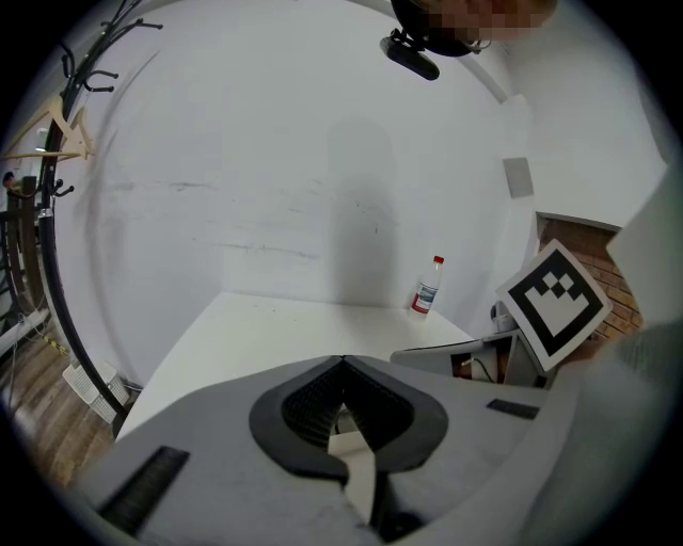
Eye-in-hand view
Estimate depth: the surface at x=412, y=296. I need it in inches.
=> 24.1 inches
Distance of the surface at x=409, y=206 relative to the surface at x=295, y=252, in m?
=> 0.410 metres
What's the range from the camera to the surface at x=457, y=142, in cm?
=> 48.6 centimetres
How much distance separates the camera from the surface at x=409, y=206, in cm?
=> 51.0 centimetres
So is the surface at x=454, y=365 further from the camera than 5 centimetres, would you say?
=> yes
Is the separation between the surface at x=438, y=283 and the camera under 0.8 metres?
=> yes
